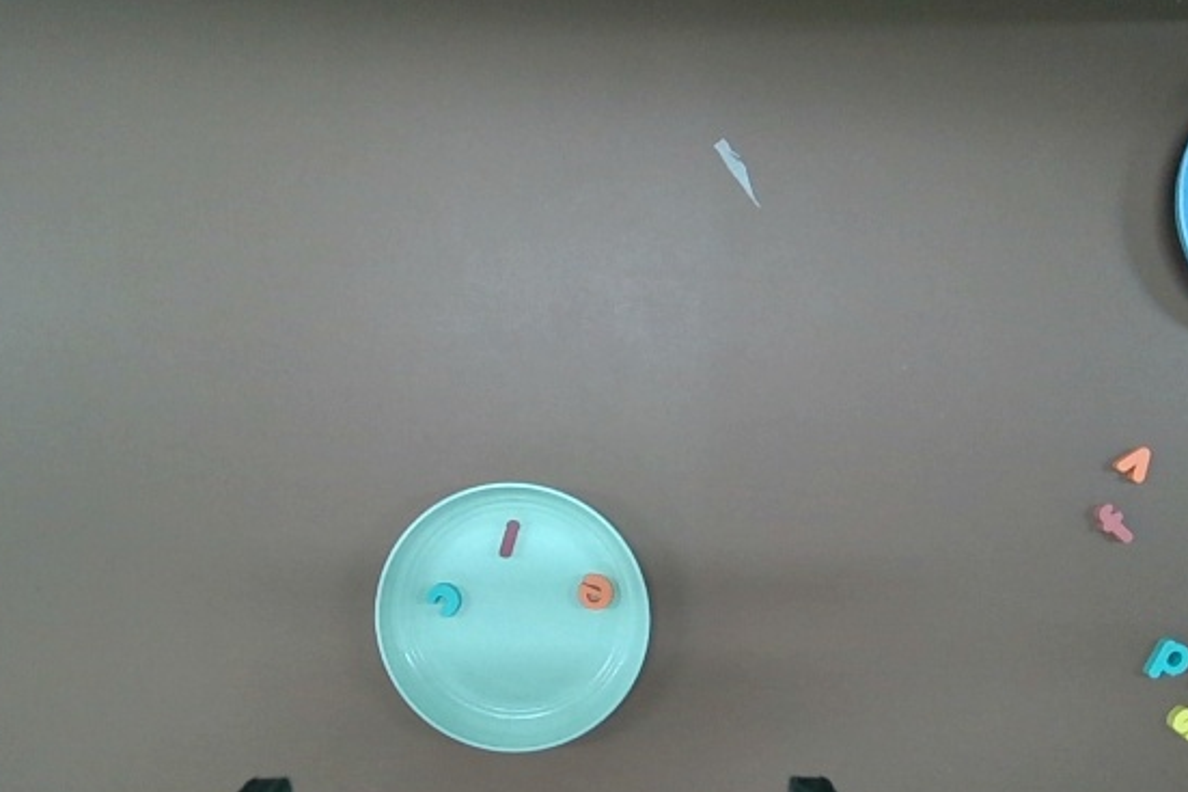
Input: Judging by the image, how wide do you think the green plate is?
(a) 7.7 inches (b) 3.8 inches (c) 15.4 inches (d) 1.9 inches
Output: (a) 7.7 inches
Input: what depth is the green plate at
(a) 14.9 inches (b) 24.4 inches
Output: (b) 24.4 inches
